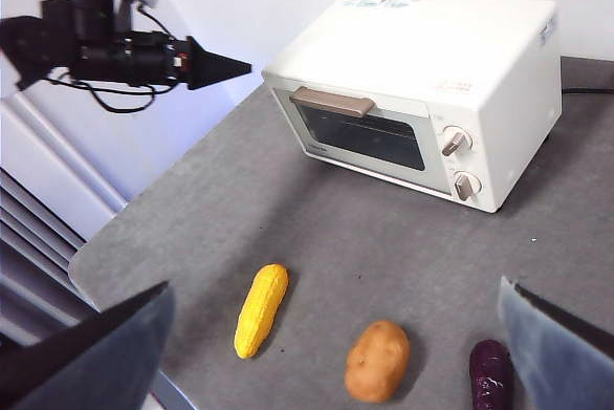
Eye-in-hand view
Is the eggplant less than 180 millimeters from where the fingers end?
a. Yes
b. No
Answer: b. No
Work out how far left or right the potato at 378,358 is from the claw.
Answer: 7 millimeters to the right.
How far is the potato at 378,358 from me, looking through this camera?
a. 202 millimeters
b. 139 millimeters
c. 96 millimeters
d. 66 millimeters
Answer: c. 96 millimeters
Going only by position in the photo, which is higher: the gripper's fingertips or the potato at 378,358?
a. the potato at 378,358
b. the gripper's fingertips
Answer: b. the gripper's fingertips
